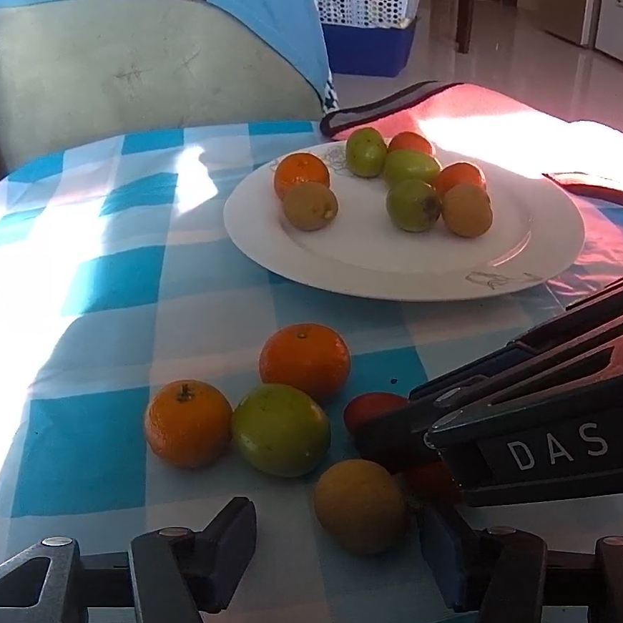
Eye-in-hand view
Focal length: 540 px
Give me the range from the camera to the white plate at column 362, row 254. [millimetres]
264 mm

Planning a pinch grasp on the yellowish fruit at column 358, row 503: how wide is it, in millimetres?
25 mm

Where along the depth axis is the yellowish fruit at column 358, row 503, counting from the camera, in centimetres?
14.9 cm

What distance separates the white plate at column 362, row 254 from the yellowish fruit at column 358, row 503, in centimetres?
15.1 cm

